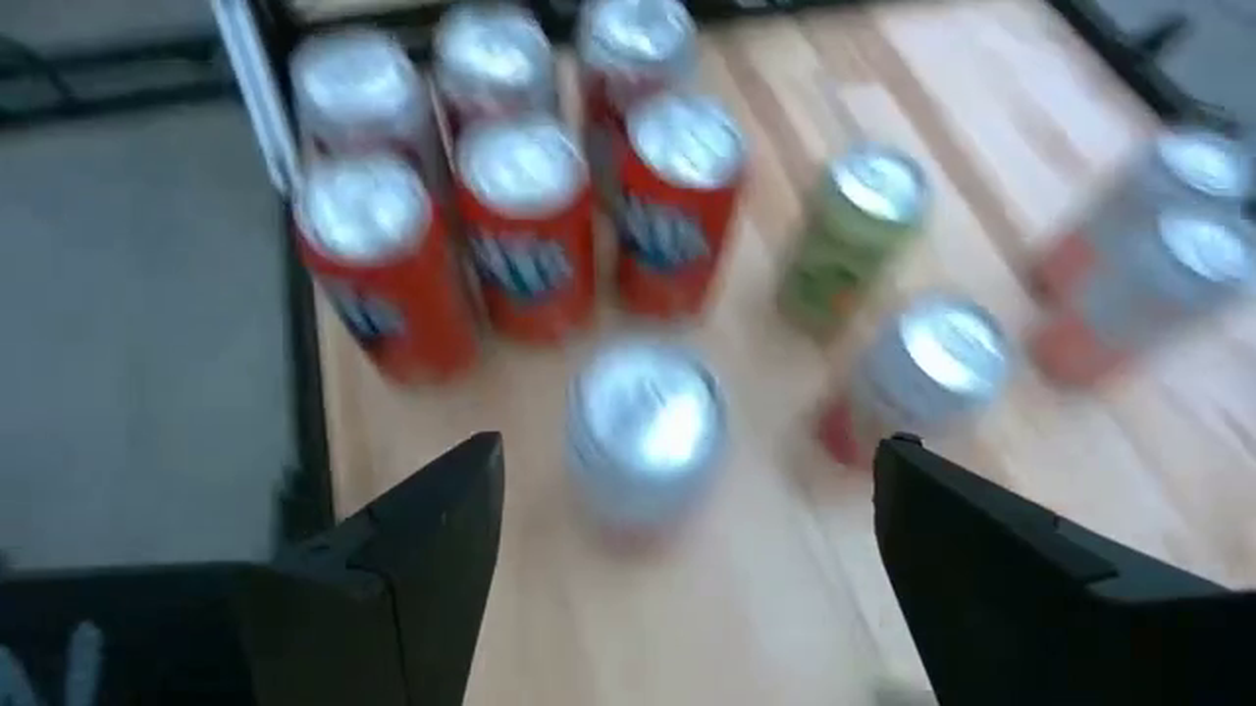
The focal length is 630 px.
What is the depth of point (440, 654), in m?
0.072
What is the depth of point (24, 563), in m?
1.115
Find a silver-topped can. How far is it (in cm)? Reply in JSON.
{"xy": [935, 361], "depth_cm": 29.5}
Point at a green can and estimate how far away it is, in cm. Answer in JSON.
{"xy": [870, 199], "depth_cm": 35.8}
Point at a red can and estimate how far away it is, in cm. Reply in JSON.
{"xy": [524, 195], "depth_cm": 29.1}
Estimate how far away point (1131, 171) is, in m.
0.397
